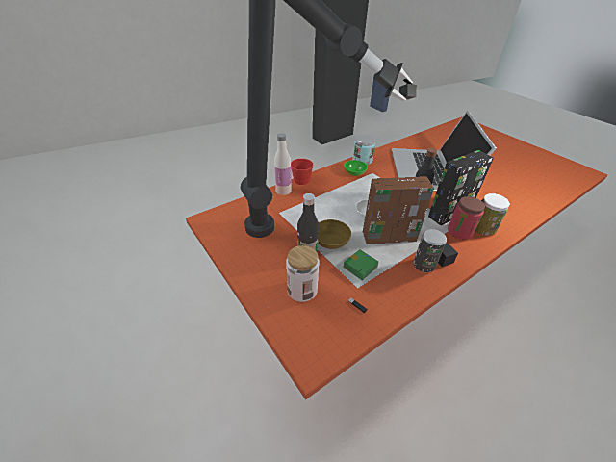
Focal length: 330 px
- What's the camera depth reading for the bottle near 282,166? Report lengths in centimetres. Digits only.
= 118
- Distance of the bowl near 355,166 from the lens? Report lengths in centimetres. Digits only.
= 141
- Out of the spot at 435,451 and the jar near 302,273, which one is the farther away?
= spot at 435,451
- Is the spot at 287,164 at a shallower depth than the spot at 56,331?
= Yes
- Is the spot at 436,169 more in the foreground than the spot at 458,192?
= No
